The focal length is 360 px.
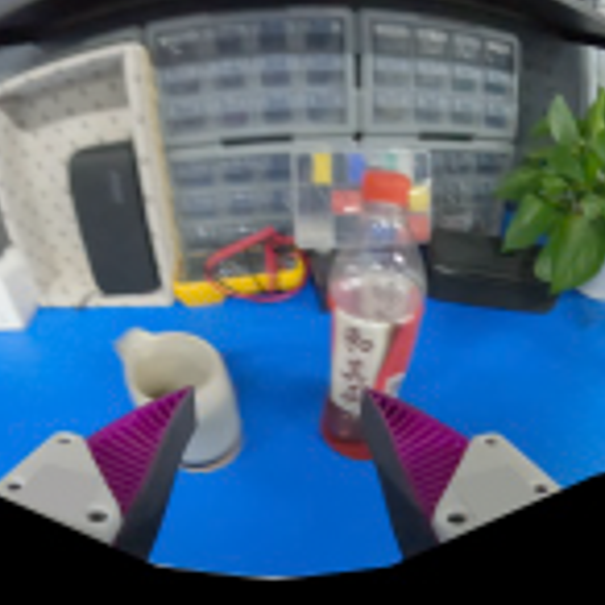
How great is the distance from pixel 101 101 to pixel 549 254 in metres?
0.601

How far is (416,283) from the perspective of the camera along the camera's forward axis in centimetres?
21.1

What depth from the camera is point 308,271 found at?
514mm

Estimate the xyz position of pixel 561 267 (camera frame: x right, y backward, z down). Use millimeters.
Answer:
(305, -341, -28)

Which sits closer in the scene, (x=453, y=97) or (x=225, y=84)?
(x=225, y=84)

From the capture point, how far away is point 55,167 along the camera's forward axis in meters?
0.414

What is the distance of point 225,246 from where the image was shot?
531 millimetres

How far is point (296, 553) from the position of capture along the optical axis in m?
0.229

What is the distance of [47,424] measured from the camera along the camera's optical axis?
0.304m

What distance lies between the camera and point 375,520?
251 millimetres

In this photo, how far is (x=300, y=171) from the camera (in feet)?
1.457

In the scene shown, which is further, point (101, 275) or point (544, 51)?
point (544, 51)

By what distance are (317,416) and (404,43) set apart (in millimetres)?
473

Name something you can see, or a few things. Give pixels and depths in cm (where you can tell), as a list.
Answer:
- clear plastic water bottle [370, 321]
- blue table [275, 503]: 26.8 cm
- beige cup [213, 404]: 25.1 cm

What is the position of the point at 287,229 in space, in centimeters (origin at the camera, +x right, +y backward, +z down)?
(-2.1, -53.1, -10.7)

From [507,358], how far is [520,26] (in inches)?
25.99

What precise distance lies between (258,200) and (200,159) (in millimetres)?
104

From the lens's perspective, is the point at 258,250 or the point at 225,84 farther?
the point at 258,250
